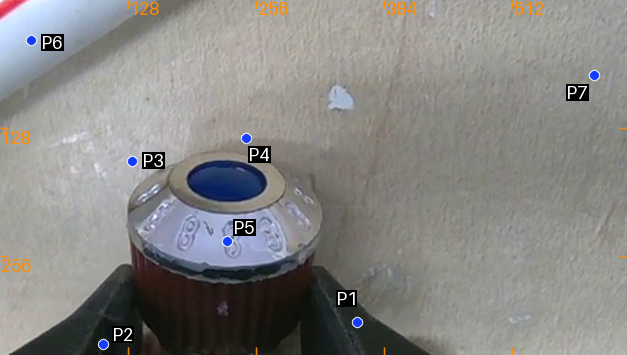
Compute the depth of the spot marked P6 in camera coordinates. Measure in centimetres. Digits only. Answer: 11.5
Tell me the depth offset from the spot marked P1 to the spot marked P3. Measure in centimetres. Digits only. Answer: 4.0
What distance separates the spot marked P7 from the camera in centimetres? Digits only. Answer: 13.5
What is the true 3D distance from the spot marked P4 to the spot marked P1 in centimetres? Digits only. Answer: 5.4
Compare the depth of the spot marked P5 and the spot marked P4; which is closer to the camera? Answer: spot marked P5
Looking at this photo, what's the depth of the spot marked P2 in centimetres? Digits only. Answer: 9.4
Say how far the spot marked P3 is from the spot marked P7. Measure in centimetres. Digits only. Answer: 10.0
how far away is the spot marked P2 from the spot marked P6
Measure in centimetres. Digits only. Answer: 5.9
